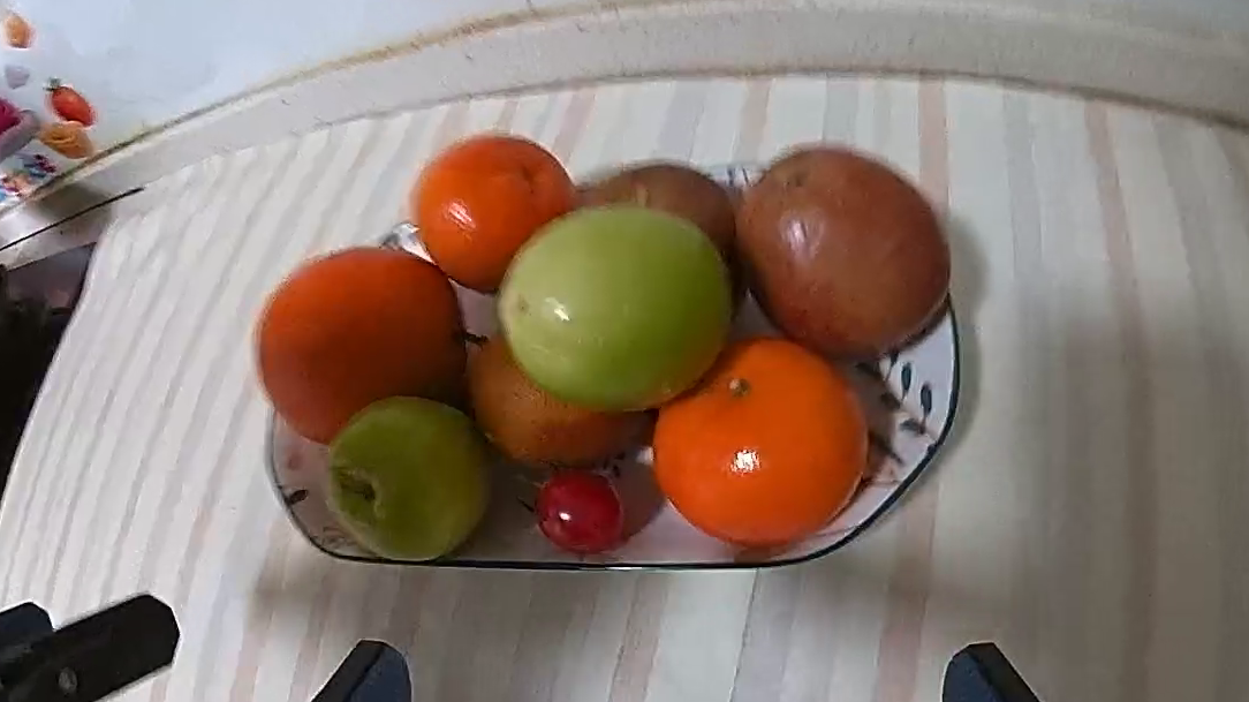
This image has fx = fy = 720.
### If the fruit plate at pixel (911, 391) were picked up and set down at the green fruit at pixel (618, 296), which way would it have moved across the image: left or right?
left

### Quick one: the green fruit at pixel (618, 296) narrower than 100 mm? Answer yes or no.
yes

